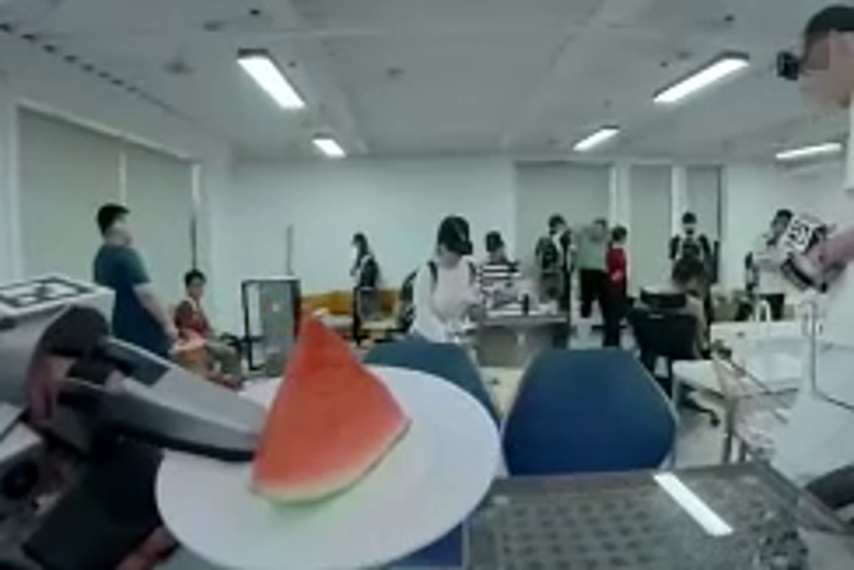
would the wedge at pixel x=327, y=428 be more than 0.031 m across
A. No
B. Yes
B
Can you tell me which is farther away, the table at pixel x=736, y=554 or the wedge at pixel x=327, y=428?
A. the table
B. the wedge
A
Depth reading at the plate at pixel x=425, y=477?
A. 0.106 m
B. 0.458 m
C. 0.220 m
C
